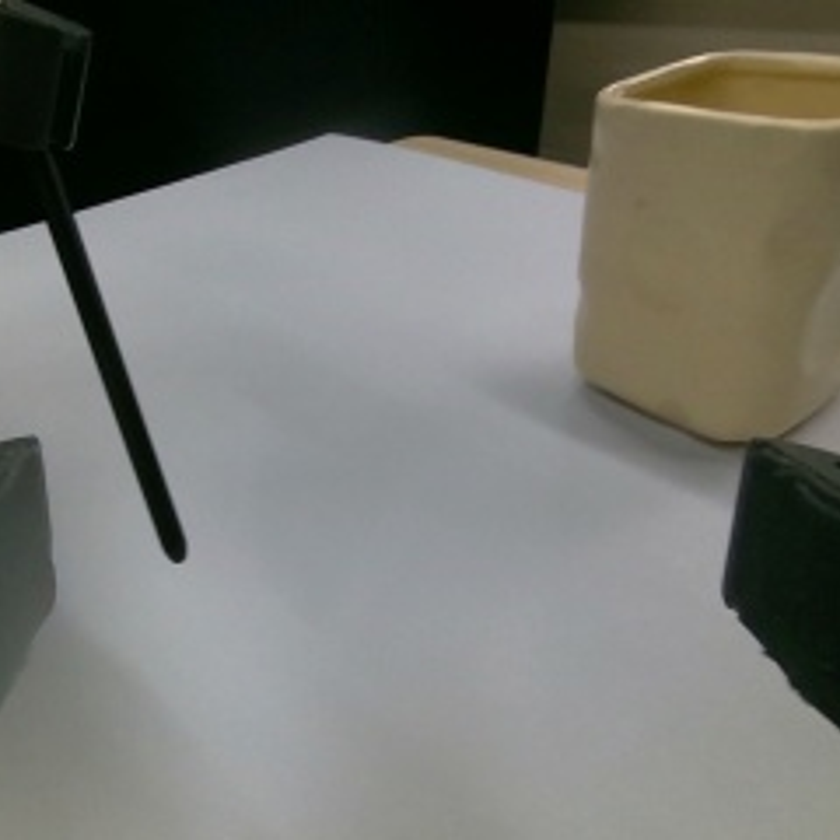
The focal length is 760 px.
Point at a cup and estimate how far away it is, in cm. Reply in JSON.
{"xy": [761, 148], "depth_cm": 20.3}
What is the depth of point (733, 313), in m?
0.228
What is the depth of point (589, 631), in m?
0.203
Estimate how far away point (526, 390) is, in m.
0.301
